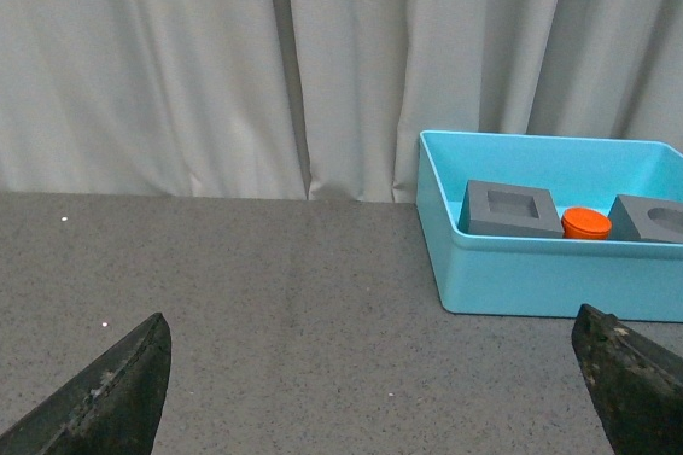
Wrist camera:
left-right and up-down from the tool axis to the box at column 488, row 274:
right by 14.8 cm, down by 19.0 cm
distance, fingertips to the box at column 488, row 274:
38.0 cm
